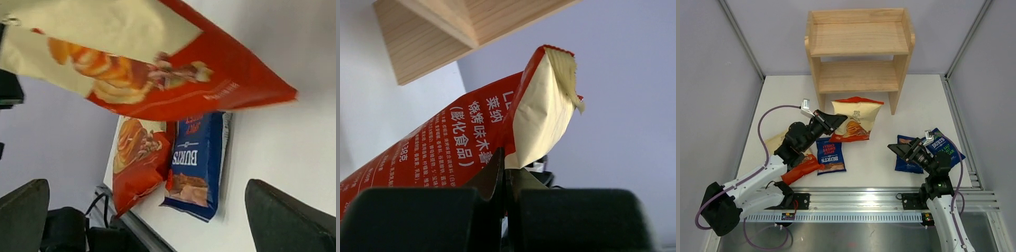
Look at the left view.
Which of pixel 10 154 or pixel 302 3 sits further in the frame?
pixel 10 154

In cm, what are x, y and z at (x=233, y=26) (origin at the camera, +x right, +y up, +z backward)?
(8.5, 13.0, -47.2)

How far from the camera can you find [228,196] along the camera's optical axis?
38.9 centimetres

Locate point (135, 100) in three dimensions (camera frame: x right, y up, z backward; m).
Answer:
(-0.028, 0.022, -0.308)

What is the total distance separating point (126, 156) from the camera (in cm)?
59.5

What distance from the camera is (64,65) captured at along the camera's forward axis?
0.988 feet

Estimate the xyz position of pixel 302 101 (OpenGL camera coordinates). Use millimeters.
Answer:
(121, 22, -325)

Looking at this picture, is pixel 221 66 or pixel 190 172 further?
pixel 190 172

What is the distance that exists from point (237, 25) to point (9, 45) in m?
0.29

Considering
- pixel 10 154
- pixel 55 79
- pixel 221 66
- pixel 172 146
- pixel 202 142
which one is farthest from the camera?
pixel 10 154

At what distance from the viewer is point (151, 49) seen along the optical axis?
0.754 ft

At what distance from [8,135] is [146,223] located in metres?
0.44

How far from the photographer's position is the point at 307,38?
0.34 meters

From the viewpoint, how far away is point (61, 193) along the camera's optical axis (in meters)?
0.87

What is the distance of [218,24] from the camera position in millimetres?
515

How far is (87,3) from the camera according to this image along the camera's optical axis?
21.2 cm

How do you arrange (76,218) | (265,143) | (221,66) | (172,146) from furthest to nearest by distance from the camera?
(76,218), (172,146), (265,143), (221,66)

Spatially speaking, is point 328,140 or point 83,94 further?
point 83,94

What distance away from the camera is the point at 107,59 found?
0.28m

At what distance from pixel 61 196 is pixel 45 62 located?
63.4 centimetres

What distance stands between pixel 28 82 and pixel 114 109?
57.6 cm

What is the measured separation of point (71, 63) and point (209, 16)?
30.7 centimetres

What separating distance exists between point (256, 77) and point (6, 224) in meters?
0.20
